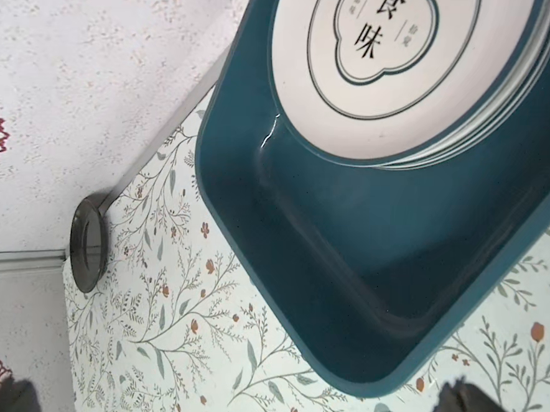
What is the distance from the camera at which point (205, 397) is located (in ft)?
1.581

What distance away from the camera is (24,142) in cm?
54.3

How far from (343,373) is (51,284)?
32.56 inches

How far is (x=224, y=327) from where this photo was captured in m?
0.461

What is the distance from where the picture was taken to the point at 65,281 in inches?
33.00

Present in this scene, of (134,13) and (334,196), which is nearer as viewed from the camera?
(334,196)

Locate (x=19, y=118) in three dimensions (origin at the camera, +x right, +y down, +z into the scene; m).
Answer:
(-0.325, -0.105, 0.499)

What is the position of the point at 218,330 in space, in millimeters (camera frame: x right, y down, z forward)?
(-65, 126, 467)

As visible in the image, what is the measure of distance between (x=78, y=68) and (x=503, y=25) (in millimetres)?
430

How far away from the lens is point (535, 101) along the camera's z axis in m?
0.251

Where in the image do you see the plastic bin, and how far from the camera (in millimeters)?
(397, 260), 311 millimeters

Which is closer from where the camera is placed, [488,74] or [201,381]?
[488,74]

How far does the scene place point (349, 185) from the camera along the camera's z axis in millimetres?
339

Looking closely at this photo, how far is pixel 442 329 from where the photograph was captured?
217 mm

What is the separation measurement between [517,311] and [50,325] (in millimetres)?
876

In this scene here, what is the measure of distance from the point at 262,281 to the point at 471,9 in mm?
208

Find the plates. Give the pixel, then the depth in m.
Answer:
(410, 0), 0.252 m

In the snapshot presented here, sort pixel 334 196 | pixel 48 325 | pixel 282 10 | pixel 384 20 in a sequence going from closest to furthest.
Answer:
pixel 384 20 < pixel 282 10 < pixel 334 196 < pixel 48 325

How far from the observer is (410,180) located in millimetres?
304
